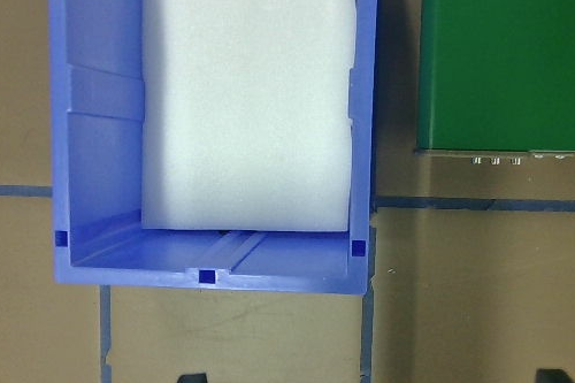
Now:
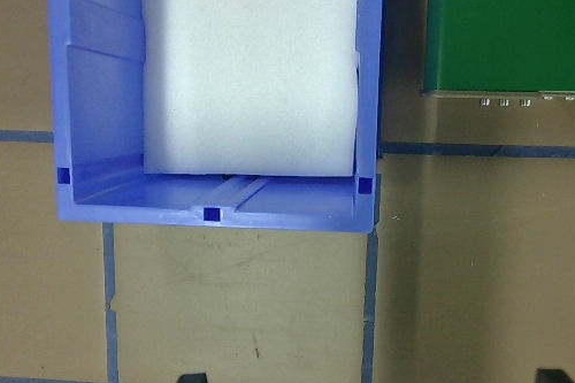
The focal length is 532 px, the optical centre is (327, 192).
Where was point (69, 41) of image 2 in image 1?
[70, 109]
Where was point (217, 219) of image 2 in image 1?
[213, 281]
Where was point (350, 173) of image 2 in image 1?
[345, 228]
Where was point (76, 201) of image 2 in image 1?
[73, 263]
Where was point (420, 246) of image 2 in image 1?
[416, 299]
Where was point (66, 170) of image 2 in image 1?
[64, 233]
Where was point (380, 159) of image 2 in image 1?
[374, 213]
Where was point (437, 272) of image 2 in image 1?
[433, 325]
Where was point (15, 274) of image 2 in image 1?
[11, 327]
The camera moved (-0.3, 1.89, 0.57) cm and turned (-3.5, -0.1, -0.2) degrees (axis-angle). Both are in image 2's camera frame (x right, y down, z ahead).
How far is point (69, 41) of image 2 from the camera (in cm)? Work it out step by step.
Same point in image 1: (70, 109)
Lens distortion: small
With the camera's turn undone = (70, 109) rotated by (3.5, 0.1, 0.2) degrees = (69, 75)
Disparity in y = 75 - 41 = 34 px
Pixels from centre = 75 - 192 = -117 px
Depth = (focal length × move down - pixels from centre × move ahead) / disparity = (532 × 1.89 - (-117) × 0.57) / 34 = (1005.48 - (-66.69)) / 34 = 1072.17 / 34 = 31.5 cm
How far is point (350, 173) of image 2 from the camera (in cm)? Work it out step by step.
Same point in image 1: (345, 228)
Lens distortion: small
With the camera's turn undone = (345, 228) rotated by (3.5, 0.1, 0.2) degrees = (346, 196)
Disparity in y = 196 - 173 = 23 px
Pixels from centre = 196 - 192 = 4 px
Depth = (focal length × move down - pixels from centre × move ahead) / disparity = (532 × 1.89 - 4 × 0.57) / 23 = (1005.48 - 2.28) / 23 = 1003.2 / 23 = 43.6 cm
